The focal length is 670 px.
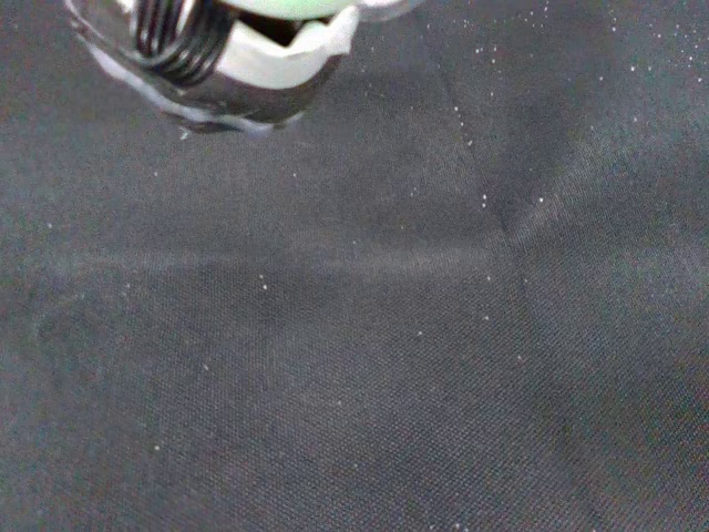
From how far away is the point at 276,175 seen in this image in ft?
0.625

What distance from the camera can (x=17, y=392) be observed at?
14.2 centimetres

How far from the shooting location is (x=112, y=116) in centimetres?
20.4

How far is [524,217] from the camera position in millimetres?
184

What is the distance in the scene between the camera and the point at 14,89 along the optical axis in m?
0.211

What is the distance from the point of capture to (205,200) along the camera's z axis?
183 millimetres

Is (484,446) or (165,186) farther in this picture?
(165,186)

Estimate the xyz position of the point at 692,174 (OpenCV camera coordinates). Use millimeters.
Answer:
(98, -27, 200)

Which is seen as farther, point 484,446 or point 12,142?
point 12,142

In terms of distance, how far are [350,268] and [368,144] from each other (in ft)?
0.164

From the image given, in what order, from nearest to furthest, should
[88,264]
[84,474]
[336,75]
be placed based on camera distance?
1. [84,474]
2. [88,264]
3. [336,75]

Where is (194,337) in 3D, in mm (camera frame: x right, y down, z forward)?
(-37, 16, 153)

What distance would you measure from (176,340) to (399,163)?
0.274 ft

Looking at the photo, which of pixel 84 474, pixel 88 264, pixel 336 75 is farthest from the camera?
pixel 336 75

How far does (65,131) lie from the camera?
7.82 inches

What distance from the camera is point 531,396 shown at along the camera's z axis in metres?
0.147

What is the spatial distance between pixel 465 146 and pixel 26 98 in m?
0.134

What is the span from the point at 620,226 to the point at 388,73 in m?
0.093

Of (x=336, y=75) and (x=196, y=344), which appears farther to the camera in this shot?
(x=336, y=75)

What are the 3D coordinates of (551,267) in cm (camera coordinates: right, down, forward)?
(4.9, 0.0, 17.2)

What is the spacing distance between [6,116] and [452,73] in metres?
0.140

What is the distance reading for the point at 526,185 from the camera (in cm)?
19.3

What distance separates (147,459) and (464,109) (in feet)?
0.466
